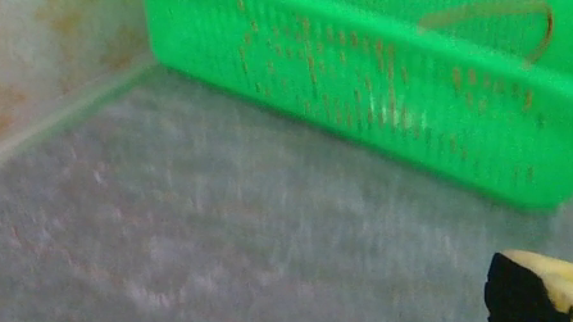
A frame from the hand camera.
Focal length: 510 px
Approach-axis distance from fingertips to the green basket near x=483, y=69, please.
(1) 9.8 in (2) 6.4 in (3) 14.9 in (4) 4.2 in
2
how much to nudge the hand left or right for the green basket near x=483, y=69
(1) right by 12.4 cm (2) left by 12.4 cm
1
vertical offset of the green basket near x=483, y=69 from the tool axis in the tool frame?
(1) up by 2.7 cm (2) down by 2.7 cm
2
